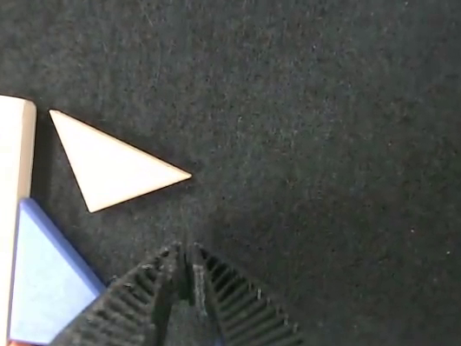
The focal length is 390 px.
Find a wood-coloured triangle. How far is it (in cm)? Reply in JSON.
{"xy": [107, 161], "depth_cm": 12.9}
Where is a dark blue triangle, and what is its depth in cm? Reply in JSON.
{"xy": [47, 279], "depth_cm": 13.2}
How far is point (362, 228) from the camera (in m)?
0.136
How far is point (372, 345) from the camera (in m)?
0.140
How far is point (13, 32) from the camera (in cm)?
13.3
